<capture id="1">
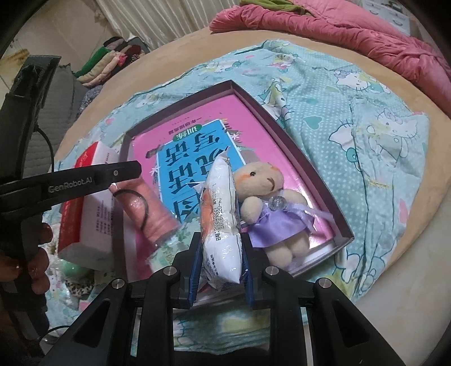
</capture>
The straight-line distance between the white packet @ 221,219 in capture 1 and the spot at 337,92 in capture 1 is 0.287 m.
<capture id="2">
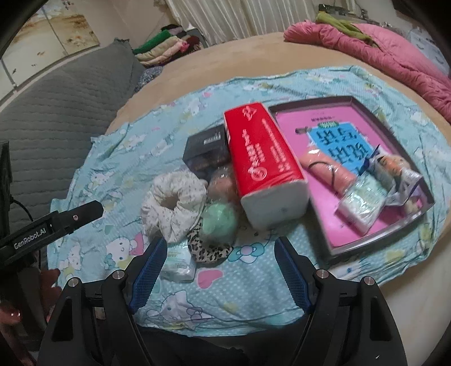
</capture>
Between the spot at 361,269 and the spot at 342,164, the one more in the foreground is the spot at 361,269.
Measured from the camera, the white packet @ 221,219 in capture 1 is 0.104 m away.
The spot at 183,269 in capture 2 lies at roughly 0.205 m from the camera.
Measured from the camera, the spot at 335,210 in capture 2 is 0.199 m away.
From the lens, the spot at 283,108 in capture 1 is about 0.205 m away.
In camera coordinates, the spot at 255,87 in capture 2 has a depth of 0.462 m.
